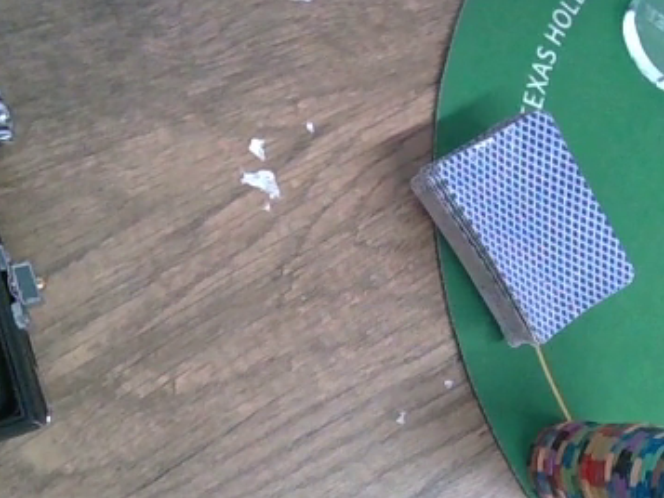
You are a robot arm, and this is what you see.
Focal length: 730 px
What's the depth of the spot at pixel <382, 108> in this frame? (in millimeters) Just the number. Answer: 329
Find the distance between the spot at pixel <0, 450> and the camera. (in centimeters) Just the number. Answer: 26.6
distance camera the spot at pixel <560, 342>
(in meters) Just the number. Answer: 0.327
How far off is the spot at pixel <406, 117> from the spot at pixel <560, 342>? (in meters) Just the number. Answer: 0.125
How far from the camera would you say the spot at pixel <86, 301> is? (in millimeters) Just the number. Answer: 283
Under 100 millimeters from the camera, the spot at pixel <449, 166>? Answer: no
